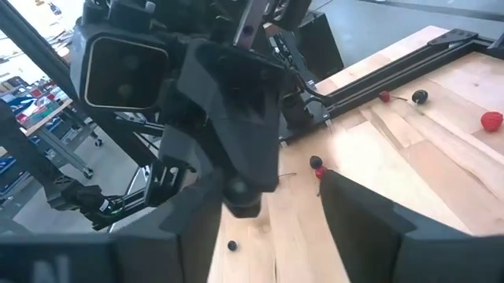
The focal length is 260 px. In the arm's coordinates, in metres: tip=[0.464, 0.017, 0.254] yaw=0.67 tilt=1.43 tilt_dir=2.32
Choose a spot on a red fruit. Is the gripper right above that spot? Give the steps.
Red fruit: at (491, 119)
Spot straight below the gripper: (276, 183)
Error right in the picture ≈ 0.240 m
Error up in the picture ≈ 0.234 m
Picture right, in the arm's axes = (cos(yaw), sin(yaw)) = (cos(0.67), sin(0.67)) = (0.784, 0.621)
Picture up, in the arm's axes = (-sin(yaw), cos(yaw)) = (-0.621, 0.784)
Move = error right * picture right + error up * picture up = 0.240 * (0.784, 0.621) + 0.234 * (-0.621, 0.784) = (0.043, 0.332) m
New position = tip + move = (0.464, 0.017) + (0.043, 0.332) = (0.507, 0.349) m
Length of the move = sqrt(0.043^2 + 0.332^2) = 0.335 m
Lined up (within 0.02 m)? 0.335 >= 0.02, so no
